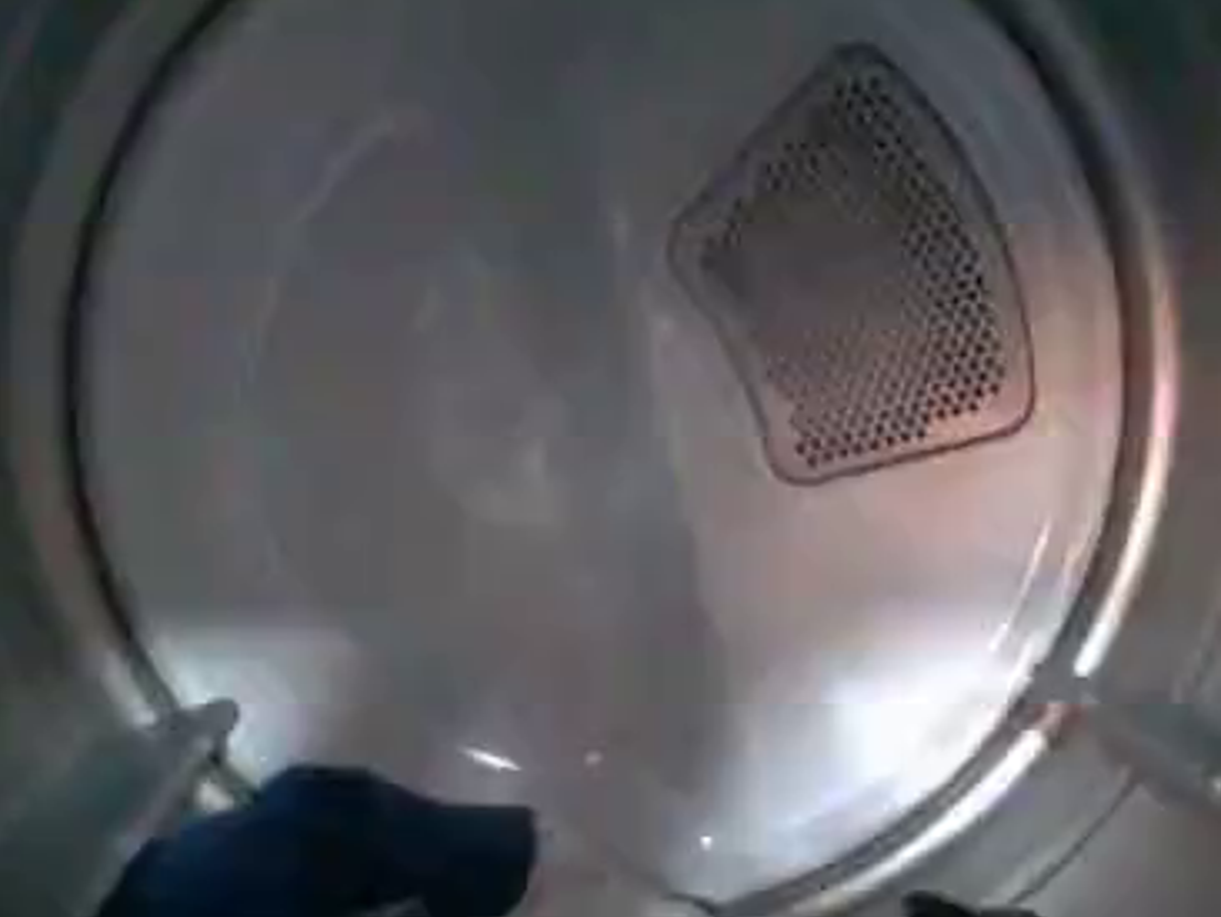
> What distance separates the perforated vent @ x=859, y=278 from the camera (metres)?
0.049 metres
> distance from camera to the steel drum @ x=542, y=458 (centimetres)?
5.1 centimetres
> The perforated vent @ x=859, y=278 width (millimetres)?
13 millimetres
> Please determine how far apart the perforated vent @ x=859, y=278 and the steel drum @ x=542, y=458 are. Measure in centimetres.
1.6 centimetres
